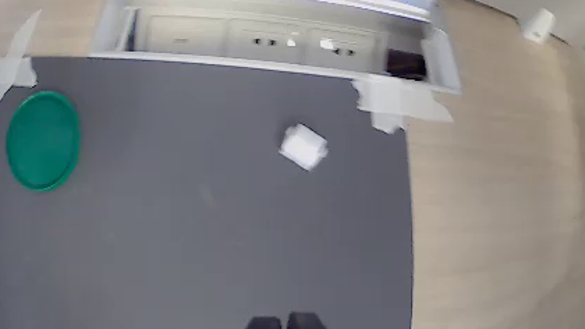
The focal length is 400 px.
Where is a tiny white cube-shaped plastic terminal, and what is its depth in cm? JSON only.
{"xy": [302, 145], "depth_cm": 28.9}
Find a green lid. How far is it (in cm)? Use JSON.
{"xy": [43, 138], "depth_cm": 25.0}
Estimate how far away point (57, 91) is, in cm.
27.1
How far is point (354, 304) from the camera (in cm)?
25.6
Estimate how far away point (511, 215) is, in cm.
31.6
